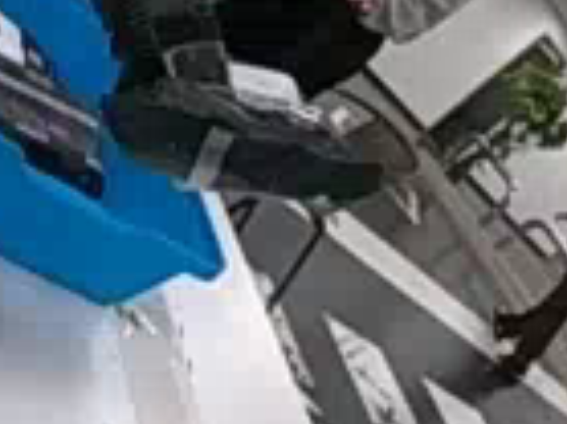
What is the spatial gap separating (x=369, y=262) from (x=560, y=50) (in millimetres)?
2577

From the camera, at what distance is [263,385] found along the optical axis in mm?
737

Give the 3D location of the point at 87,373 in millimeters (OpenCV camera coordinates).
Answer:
(-109, 94, 564)

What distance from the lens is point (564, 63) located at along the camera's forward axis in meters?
6.24

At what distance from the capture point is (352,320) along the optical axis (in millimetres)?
3858

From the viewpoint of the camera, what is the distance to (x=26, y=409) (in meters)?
0.51

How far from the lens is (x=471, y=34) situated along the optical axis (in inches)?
248.93

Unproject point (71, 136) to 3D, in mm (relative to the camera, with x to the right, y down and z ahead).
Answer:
(-143, -54, 687)

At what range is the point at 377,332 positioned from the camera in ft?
13.15

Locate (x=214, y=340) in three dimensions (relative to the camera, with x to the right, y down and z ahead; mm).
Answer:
(-49, 100, 729)

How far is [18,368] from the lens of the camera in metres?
0.52

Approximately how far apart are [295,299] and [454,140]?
123.00 inches

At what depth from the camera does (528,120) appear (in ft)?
20.14

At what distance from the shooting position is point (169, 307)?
70.9 cm

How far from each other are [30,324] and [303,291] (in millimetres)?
3113
